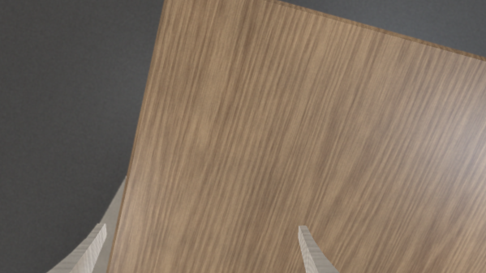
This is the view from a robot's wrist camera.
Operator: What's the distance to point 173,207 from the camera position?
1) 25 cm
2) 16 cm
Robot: 1)
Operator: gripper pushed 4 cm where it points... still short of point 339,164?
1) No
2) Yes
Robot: 2)
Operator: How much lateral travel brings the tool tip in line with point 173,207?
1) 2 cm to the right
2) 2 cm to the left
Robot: 2)
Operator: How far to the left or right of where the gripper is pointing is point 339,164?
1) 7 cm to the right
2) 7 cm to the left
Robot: 1)
